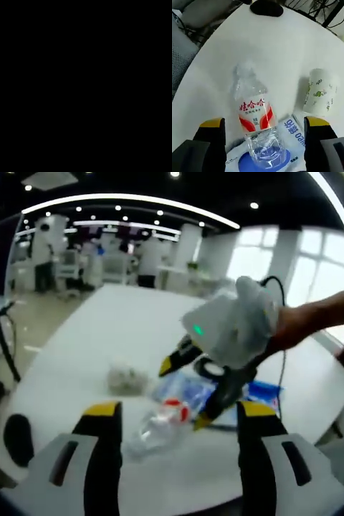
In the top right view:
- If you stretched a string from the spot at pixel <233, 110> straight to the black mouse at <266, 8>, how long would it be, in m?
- About 0.283 m.
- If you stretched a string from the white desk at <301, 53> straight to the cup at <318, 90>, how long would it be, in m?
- About 0.113 m.
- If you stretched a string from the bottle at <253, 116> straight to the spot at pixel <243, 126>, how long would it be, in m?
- About 0.022 m.
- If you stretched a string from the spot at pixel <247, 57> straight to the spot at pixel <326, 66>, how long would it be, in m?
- About 0.204 m.
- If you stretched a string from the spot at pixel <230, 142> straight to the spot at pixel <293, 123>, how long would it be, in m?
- About 0.122 m.
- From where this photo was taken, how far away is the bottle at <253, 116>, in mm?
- Somewhere near 126 mm.
